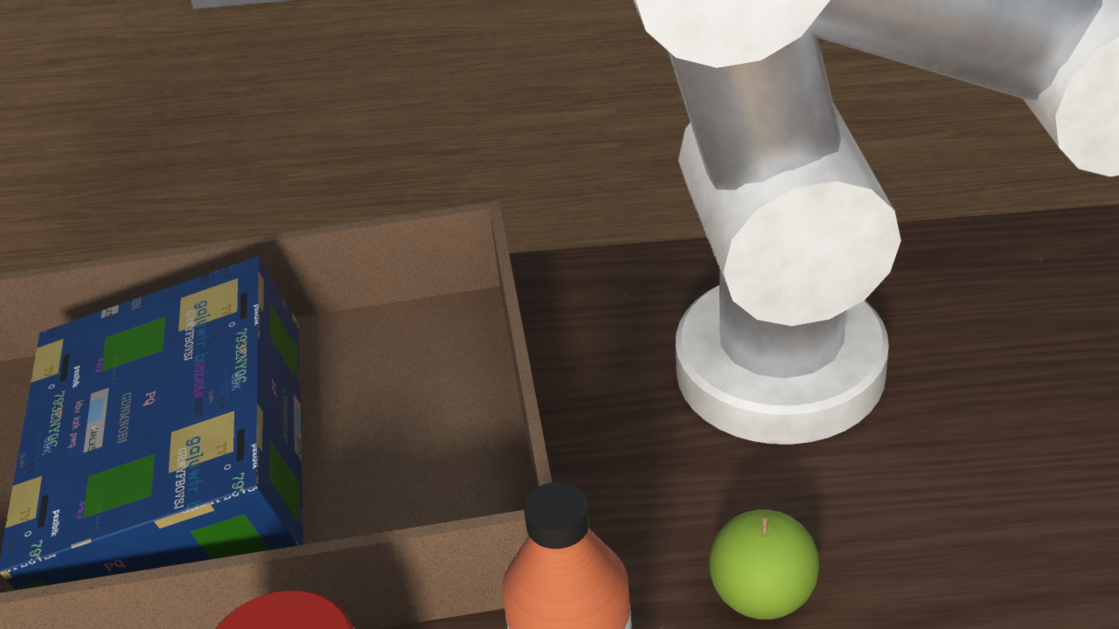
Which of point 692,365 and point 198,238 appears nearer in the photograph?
point 692,365

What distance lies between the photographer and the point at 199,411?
917 mm

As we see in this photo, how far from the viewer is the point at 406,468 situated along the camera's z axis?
0.994m

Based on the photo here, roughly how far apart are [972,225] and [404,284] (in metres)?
0.426

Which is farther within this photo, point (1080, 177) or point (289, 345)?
point (1080, 177)

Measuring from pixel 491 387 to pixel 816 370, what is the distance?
0.724ft

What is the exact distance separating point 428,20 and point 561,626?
97.25 inches

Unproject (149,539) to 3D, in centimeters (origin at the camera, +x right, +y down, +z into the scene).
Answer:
(-23.4, 12.9, 87.1)

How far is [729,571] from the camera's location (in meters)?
0.858

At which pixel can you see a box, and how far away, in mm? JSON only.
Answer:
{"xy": [160, 434], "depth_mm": 913}

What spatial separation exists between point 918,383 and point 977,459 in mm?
75

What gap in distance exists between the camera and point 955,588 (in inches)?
35.14

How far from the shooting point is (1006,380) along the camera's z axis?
1.017m

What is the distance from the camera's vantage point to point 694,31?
78.4 centimetres

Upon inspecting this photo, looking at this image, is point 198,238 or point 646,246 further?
point 198,238

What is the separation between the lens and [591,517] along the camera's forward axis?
95.5cm

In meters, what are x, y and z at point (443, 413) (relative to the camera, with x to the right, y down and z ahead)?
(-0.078, 0.067, 1.030)

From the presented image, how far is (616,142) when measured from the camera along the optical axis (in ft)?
8.850
